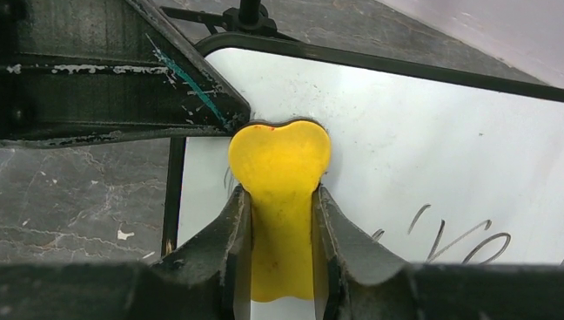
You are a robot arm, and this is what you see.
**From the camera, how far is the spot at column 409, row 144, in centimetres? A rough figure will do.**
About 16cm from the camera.

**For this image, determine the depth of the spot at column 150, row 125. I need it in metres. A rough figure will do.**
Roughly 0.13m.

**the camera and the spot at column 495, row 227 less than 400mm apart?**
yes

